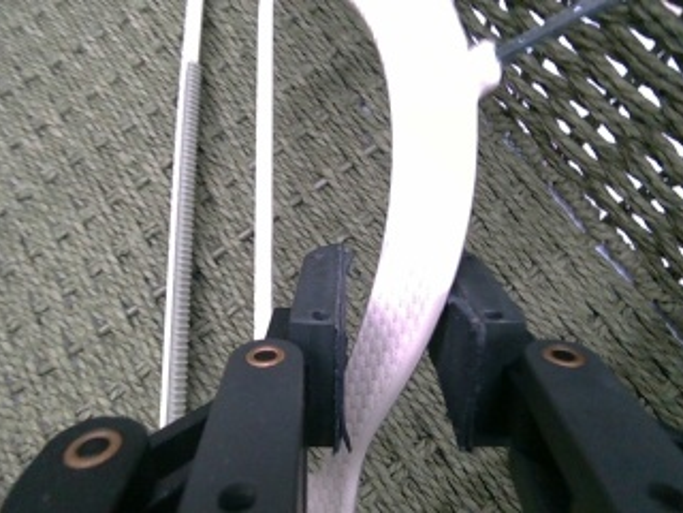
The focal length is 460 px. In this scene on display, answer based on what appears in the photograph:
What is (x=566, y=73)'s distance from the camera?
0.468 ft

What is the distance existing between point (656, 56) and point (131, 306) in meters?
0.187

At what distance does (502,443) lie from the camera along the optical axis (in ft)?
0.258

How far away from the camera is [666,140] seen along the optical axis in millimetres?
127

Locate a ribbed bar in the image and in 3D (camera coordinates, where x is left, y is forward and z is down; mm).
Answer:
(178, 214), at (65, 184, -17)

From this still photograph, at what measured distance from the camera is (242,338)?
174mm

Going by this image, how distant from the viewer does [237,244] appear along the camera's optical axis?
183mm

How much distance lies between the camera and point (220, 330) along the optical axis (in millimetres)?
175

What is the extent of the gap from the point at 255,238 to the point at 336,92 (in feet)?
0.233

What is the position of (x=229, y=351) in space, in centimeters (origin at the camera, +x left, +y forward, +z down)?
(4.2, 17.3, 3.5)

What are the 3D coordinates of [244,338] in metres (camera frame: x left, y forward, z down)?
(0.036, 0.174, 0.031)

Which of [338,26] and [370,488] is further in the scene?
[338,26]

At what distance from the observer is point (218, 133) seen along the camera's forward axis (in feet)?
0.645

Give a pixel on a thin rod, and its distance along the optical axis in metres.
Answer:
(265, 161), 0.191 metres

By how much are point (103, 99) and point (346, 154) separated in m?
0.113

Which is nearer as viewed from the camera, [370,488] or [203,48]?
[370,488]

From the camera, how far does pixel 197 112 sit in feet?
0.653

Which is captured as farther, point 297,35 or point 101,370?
point 297,35

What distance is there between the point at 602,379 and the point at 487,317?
0.018m
